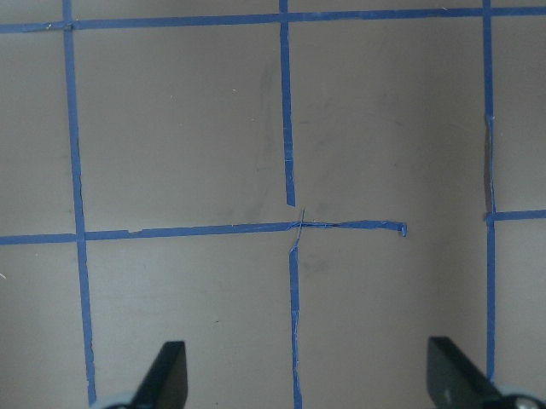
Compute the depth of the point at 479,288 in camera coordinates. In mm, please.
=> 477 mm
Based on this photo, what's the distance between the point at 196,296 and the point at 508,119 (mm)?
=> 422 mm
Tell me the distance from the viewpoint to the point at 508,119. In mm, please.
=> 464 mm
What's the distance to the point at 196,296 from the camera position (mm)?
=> 466 mm
